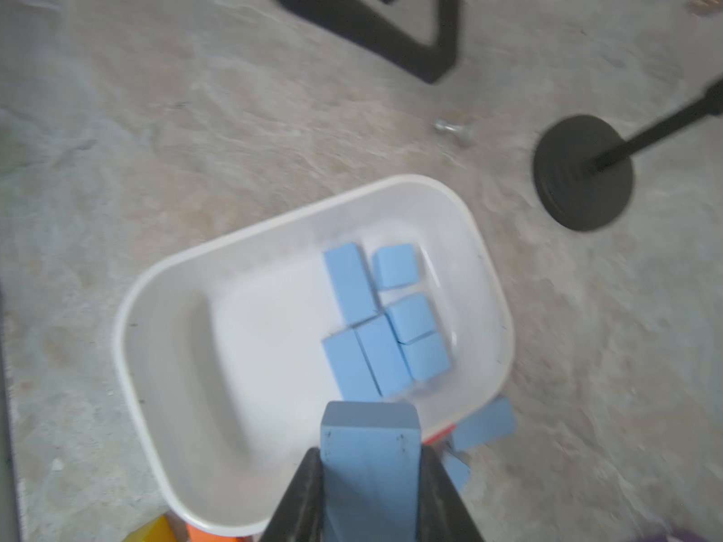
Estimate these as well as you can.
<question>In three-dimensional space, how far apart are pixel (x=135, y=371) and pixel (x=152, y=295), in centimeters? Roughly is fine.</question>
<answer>4 cm</answer>
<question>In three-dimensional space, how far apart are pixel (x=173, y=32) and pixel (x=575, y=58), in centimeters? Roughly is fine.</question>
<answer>43 cm</answer>
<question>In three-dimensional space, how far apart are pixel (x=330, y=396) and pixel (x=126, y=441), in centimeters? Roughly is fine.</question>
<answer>16 cm</answer>
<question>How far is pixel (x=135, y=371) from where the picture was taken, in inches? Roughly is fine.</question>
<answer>7 in</answer>
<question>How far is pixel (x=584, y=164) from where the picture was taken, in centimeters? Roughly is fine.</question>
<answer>32 cm</answer>
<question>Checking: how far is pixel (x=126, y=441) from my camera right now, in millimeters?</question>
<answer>229 mm</answer>
